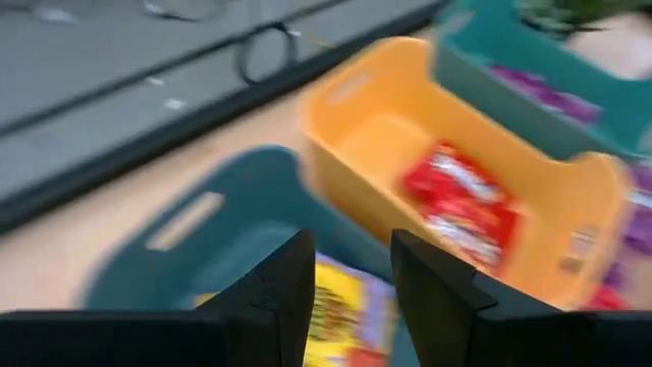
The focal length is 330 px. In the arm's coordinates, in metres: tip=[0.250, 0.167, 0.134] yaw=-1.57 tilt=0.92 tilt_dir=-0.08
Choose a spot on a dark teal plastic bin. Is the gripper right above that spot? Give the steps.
Dark teal plastic bin: at (150, 279)
Spot straight below the gripper: (325, 318)
Gap right in the picture ≈ -0.104 m
Gap up in the picture ≈ 0.012 m
Picture right, in the arm's axes = (cos(yaw), sin(yaw)) = (cos(-1.57), sin(-1.57)) = (0.001, -1.000)
Picture up, in the arm's axes = (-sin(yaw), cos(yaw)) = (1.000, 0.001)
Move = gap right * picture right + gap up * picture up = -0.104 * (0.001, -1.000) + 0.012 * (1.000, 0.001) = (0.012, 0.104) m
Goal = tip + move = (0.250, 0.167) + (0.012, 0.104) = (0.262, 0.271) m
Length of the move = sqrt(0.012^2 + 0.104^2) = 0.105 m
Lined up (within 0.02 m)? 0.105 >= 0.02, so no
